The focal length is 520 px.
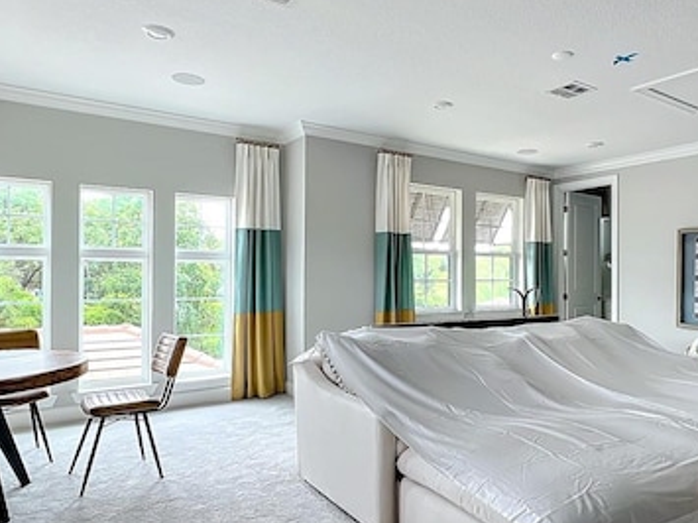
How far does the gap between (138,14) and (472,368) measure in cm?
272

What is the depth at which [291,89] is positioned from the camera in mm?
4268

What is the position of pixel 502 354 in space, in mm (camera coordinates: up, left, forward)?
(-540, -895, 2899)

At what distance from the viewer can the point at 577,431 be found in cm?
216

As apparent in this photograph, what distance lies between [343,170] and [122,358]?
9.01 feet

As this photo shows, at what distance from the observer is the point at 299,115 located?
4960 millimetres

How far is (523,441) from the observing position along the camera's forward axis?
205 centimetres

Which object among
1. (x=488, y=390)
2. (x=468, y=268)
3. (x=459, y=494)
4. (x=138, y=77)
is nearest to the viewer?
(x=459, y=494)

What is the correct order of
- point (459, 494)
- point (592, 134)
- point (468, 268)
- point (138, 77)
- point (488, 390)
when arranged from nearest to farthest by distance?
point (459, 494)
point (488, 390)
point (138, 77)
point (592, 134)
point (468, 268)

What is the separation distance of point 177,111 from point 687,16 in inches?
161

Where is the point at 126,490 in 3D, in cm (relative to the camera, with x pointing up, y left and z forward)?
(-132, 125, 313)

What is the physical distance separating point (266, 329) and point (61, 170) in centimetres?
223

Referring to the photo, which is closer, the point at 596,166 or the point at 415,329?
the point at 415,329

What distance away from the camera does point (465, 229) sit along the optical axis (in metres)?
6.38

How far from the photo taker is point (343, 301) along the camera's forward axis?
5489 mm

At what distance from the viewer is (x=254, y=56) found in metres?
3.63

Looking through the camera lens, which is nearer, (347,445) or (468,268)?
(347,445)

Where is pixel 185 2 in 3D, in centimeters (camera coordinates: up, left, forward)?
(138, 85, 298)

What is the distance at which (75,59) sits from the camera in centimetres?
391

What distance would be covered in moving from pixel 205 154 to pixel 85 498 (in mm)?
3263

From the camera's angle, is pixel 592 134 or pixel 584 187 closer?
pixel 592 134

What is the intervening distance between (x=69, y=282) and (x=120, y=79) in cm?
175

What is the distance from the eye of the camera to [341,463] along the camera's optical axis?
2.69 m
